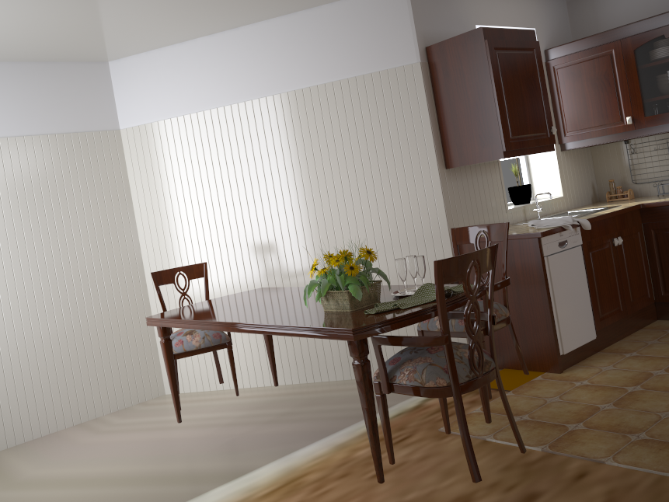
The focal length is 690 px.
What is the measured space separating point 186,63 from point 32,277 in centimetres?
177

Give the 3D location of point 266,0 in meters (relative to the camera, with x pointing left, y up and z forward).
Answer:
(0.41, 1.52, 4.06)

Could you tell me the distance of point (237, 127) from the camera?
462cm

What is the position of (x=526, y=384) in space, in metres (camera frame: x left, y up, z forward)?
(-1.06, -0.73, 3.89)

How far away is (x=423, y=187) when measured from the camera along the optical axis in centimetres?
432

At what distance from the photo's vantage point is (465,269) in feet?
7.58

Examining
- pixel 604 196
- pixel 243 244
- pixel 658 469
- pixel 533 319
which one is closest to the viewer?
pixel 658 469

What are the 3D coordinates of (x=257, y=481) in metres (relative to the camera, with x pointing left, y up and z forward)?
(0.35, -1.04, 3.16)

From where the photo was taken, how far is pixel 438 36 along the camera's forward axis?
437 centimetres

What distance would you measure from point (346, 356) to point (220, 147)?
1.65 meters

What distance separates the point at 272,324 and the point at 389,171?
198 centimetres

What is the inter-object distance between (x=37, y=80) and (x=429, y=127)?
2640 millimetres

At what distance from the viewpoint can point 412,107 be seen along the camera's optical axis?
428 cm

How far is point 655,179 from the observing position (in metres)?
5.19

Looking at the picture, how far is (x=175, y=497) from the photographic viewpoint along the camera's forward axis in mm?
3127

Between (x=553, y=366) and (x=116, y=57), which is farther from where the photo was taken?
(x=116, y=57)

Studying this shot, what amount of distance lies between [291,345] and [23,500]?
189 centimetres

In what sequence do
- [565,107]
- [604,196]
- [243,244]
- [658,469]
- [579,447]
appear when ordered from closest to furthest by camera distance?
[658,469]
[579,447]
[243,244]
[565,107]
[604,196]

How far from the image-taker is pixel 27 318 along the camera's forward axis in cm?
442

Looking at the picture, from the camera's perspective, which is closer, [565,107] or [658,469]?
[658,469]

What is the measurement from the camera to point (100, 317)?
474cm

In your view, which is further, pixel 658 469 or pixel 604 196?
pixel 604 196

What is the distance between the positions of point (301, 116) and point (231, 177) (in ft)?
2.13
